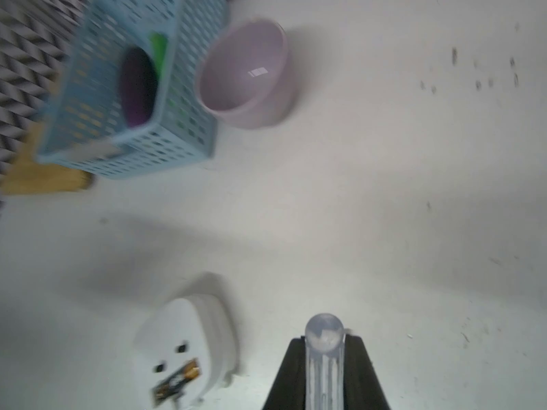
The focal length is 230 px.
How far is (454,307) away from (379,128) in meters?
0.163

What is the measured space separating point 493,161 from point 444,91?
7.7 centimetres

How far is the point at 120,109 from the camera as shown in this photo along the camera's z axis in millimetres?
418

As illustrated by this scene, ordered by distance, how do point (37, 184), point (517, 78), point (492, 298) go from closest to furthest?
point (492, 298), point (517, 78), point (37, 184)

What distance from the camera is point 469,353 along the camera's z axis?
5.90 inches

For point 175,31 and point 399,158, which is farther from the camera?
point 175,31

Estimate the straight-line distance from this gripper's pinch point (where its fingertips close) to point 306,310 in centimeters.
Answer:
12.6

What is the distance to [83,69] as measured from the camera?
1.270 ft

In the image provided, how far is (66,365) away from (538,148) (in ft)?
1.819

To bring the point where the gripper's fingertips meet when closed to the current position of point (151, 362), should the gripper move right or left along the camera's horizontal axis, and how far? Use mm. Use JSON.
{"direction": "left", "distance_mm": 129}

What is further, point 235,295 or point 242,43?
point 242,43

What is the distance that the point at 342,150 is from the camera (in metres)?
0.234

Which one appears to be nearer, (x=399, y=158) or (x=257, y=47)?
(x=399, y=158)

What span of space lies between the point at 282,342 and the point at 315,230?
10.3cm

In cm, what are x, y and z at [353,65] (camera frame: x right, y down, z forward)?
(9.3, -14.7, 25.4)

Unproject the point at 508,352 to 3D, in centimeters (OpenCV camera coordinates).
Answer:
(16.6, 9.8, 14.0)

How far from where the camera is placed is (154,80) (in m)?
0.362

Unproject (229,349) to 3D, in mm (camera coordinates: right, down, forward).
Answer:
(-41, 131, 229)

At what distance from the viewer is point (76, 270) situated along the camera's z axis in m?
0.366

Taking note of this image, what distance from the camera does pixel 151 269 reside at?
0.304 meters

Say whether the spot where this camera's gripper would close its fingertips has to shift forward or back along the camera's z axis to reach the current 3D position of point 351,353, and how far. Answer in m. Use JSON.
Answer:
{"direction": "back", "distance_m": 0.018}

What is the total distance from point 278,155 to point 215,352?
0.641 ft

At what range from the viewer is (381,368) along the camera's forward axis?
0.565ft

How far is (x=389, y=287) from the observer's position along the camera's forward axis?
18.4 centimetres

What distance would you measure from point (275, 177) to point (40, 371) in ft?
1.301

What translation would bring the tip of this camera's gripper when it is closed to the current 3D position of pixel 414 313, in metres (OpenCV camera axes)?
(0.097, 0.029, 0.080)

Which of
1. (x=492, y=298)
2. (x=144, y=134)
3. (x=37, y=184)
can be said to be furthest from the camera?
(x=37, y=184)
